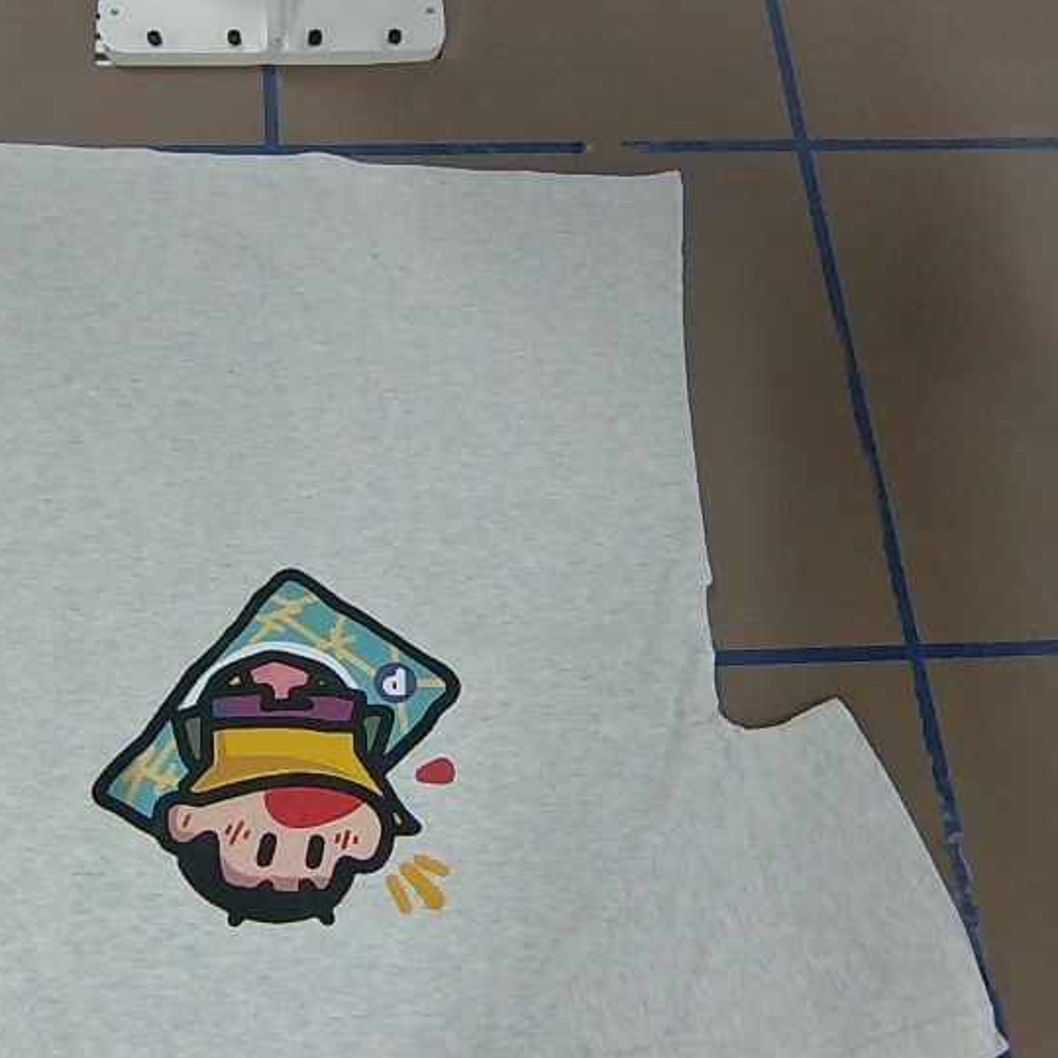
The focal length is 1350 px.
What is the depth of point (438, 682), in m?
0.82
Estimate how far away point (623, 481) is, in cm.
89.5
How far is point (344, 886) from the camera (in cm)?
78.3
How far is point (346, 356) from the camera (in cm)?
92.5
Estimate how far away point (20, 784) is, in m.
0.80
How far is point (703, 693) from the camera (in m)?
0.83
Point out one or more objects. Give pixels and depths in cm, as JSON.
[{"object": "grey cartoon print t-shirt", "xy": [279, 733], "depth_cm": 81.5}]
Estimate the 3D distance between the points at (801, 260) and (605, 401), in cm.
19.4
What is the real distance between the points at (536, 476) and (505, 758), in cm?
19.2
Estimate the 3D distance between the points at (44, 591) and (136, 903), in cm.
19.9
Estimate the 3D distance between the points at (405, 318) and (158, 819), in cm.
37.6
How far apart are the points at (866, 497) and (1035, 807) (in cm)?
21.8
